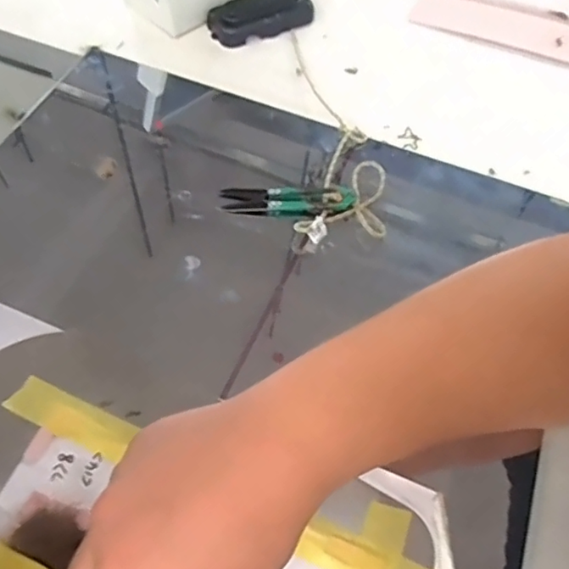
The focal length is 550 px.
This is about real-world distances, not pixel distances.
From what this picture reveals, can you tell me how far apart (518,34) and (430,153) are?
19.3 cm

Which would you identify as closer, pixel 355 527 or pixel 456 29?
pixel 355 527

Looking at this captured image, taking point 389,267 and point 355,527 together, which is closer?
point 355,527

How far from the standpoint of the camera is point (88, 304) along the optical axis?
38.2 cm

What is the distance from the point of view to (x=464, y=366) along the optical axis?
280 mm

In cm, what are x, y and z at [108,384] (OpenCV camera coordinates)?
(-11.3, 6.4, 35.1)

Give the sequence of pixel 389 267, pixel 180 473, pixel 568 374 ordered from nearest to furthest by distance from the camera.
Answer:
pixel 180 473 → pixel 568 374 → pixel 389 267

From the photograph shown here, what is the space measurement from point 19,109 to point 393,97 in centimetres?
34.2

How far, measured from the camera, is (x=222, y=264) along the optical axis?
40.0cm

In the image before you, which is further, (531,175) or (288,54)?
(288,54)

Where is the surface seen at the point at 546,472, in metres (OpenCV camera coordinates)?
(0.167, 0.120, 0.359)

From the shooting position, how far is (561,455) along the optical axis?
36.7 cm

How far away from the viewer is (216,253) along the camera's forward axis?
0.404 meters

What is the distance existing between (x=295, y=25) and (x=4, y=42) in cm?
29.3

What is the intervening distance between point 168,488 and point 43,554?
0.114m

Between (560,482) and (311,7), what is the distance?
1.593 ft

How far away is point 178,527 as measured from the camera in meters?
0.223

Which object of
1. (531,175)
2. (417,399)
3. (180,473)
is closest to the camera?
(180,473)

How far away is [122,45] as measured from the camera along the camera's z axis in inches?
21.46

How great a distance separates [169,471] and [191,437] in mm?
19

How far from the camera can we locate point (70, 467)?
1.065 ft

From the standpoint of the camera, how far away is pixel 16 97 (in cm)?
48.3

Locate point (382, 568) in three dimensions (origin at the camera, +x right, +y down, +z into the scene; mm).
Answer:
(53, 155, 306)
